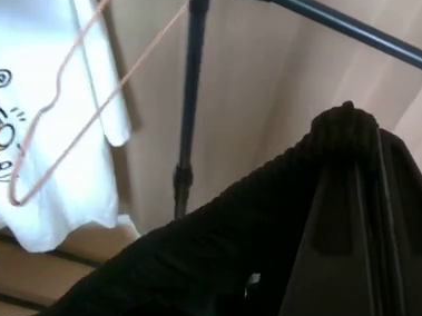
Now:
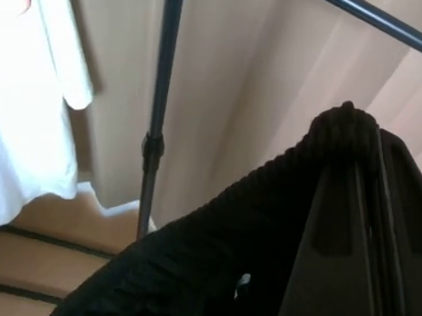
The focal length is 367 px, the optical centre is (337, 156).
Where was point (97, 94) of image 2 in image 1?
[135, 131]
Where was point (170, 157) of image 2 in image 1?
[202, 189]
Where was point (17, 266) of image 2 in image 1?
[63, 292]
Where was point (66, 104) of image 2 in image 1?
[107, 140]
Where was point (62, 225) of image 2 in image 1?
[104, 253]
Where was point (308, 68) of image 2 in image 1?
[331, 98]
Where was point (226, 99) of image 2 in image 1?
[254, 130]
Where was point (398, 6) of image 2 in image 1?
[416, 34]
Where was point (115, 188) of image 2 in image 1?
[152, 217]
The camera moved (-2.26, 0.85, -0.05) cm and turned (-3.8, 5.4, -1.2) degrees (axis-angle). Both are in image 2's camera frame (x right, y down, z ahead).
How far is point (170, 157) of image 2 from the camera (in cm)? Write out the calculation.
Same point in image 1: (202, 189)
Lens distortion: small
Corrected for the turn = (202, 189) rotated by (3.8, -5.4, 1.2) degrees = (161, 162)
Parallax in x = 161 − 170 = -9 px, too small to triangulate
Estimated depth ≈ 100.1 cm
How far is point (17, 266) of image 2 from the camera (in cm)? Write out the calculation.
Same point in image 1: (63, 292)
Lens distortion: small
Corrected for the turn = (63, 292) rotated by (3.8, -5.4, 1.2) degrees = (9, 268)
Parallax in x = 9 − 17 = -8 px, too small to triangulate
Estimated depth ≈ 107.4 cm
